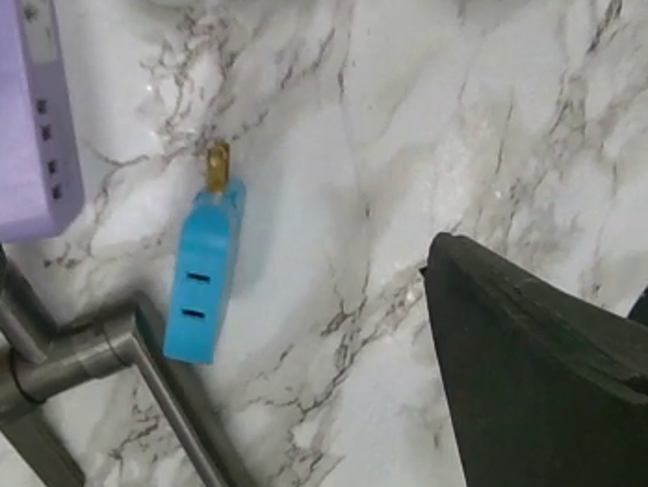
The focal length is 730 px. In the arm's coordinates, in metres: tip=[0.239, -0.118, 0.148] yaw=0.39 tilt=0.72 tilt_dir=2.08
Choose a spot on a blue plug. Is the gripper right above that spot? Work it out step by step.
Blue plug: at (208, 242)
Spot straight below the gripper: (272, 153)
Error right in the image ≈ -0.016 m
Error up in the image ≈ -0.020 m
Image right, in the arm's axes = (cos(yaw), sin(yaw)) = (cos(0.39), sin(0.39)) = (0.925, 0.380)
Image up, in the arm's axes = (-sin(yaw), cos(yaw)) = (-0.380, 0.925)
Move = error right · image right + error up · image up = -0.016 · (0.925, 0.380) + (-0.020) · (-0.380, 0.925) = (-0.007, -0.025) m
Target = tip + move = (0.239, -0.118) + (-0.007, -0.025) = (0.232, -0.143) m
Length of the move = √((-0.007)² + (-0.025)²) = 0.026 m
Lined up (within 0.02 m)? 0.026 ≥ 0.02, so no
